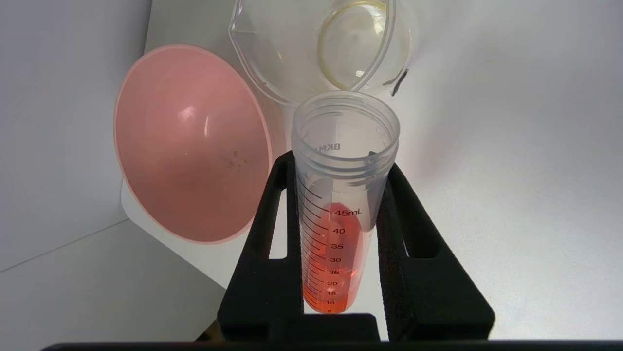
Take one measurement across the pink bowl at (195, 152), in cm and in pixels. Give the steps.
Real span ~ 14.7 cm
Edge pixels: (153, 51), (233, 237)
Span in the image = sqrt((233 - 153)**2 + (237 - 51)**2) = 202 px
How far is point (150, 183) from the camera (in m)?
0.28
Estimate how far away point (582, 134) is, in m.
0.20
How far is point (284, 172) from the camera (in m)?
0.12
